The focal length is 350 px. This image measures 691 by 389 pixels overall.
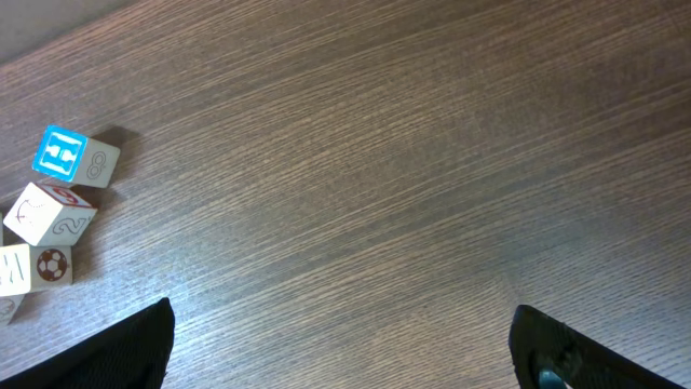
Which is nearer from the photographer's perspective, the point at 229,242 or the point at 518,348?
the point at 518,348

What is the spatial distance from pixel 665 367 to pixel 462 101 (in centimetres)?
19.7

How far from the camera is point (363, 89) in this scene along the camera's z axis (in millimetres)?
237

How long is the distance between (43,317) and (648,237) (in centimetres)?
39.5

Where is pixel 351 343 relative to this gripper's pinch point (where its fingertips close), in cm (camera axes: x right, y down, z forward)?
(0.6, 5.8, 12.3)

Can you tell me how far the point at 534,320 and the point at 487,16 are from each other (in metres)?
0.221

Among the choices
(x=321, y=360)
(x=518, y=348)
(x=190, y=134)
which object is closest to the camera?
(x=518, y=348)

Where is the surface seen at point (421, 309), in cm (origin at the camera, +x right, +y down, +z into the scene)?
(4.9, 7.2, 21.7)

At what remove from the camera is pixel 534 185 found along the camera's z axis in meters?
0.220

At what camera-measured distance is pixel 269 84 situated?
0.797 ft

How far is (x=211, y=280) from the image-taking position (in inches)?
9.05

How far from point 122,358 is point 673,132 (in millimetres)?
300

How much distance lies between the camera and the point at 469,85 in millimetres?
231

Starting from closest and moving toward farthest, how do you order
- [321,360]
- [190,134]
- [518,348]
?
[518,348] → [321,360] → [190,134]

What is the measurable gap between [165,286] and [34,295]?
0.313ft

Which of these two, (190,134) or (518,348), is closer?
(518,348)

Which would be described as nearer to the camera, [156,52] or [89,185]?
[89,185]

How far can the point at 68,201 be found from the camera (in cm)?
22.1

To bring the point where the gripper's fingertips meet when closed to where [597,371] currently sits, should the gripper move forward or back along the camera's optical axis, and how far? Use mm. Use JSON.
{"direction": "back", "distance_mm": 31}

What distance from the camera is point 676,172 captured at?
0.702ft

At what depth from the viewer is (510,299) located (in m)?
0.213

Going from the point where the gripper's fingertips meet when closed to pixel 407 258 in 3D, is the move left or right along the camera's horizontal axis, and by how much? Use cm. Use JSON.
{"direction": "right", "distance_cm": 4.1}

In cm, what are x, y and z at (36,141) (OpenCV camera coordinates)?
(-22.3, -3.8, 25.2)

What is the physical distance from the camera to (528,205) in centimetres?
21.9

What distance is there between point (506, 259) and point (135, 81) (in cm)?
28.2

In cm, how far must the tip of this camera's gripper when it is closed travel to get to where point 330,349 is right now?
13.9

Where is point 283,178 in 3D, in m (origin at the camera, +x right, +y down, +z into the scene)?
(-0.039, -0.010, 0.234)
